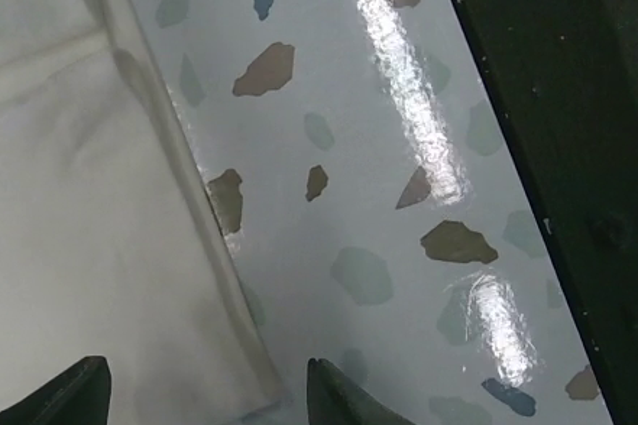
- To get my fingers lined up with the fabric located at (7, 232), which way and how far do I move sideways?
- left by 6.7 cm
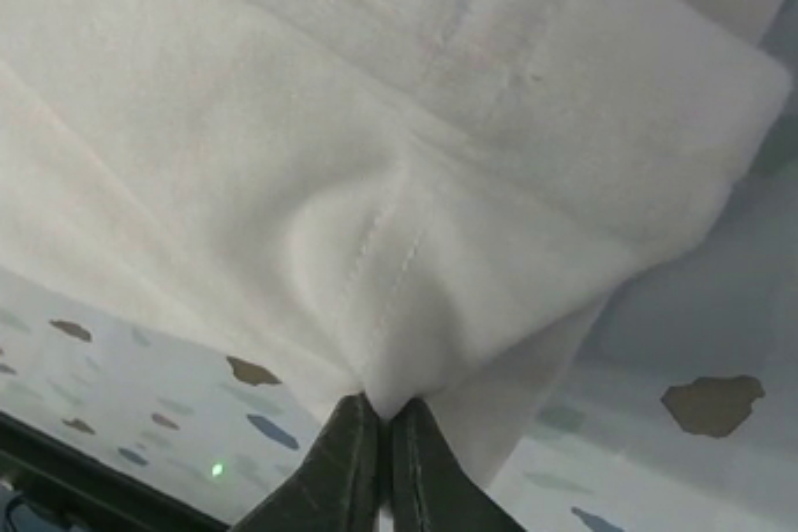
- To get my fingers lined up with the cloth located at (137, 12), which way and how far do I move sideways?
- left by 3.1 cm
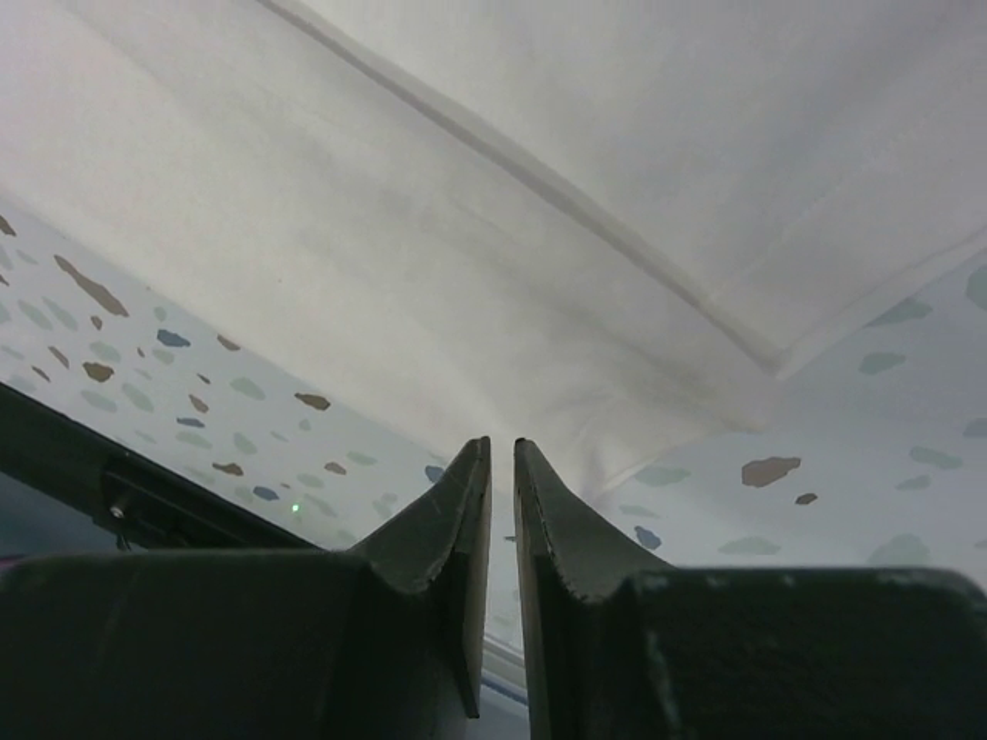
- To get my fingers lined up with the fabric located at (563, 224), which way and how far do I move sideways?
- right by 1.6 cm
